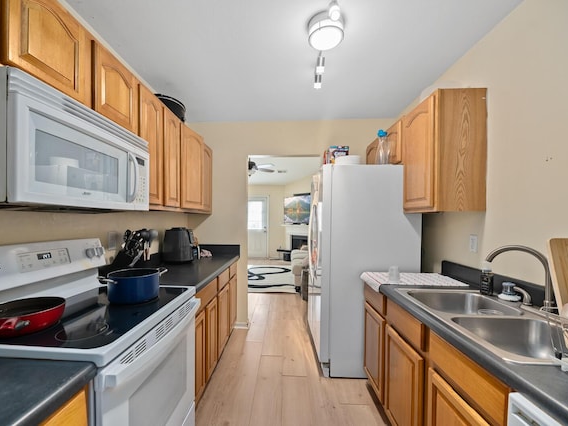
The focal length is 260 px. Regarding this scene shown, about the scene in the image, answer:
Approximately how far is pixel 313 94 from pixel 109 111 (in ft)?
5.55

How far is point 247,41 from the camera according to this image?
5.38ft

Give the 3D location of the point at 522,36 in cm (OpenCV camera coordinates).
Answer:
(123, -92, 141)

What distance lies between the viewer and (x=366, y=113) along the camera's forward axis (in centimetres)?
278

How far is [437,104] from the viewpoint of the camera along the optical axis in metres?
1.65

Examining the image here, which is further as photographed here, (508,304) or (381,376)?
(381,376)

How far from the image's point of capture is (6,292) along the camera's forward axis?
0.94 meters

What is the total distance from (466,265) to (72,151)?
2331 millimetres

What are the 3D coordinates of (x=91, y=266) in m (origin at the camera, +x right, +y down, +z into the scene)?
(-1.05, 0.29, 1.34)

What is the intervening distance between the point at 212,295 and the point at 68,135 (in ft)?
4.49

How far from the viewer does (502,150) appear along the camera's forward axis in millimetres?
1537

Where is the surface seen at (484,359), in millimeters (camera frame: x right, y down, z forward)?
(617, 454, 832)

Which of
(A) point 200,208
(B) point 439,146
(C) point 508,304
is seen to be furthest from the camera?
(A) point 200,208

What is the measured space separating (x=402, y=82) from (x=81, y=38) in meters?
2.20

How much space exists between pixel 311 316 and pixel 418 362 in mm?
1479

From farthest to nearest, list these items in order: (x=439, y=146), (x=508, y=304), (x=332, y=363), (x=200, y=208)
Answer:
(x=200, y=208)
(x=332, y=363)
(x=439, y=146)
(x=508, y=304)

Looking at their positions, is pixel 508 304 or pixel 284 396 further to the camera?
pixel 284 396

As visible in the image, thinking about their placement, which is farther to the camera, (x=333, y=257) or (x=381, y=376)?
(x=333, y=257)

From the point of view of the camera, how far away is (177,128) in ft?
6.76

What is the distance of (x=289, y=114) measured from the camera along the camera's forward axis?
2.78 metres

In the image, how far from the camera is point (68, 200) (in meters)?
0.91

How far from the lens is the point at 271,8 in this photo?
54.2 inches

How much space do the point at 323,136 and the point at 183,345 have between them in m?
2.47
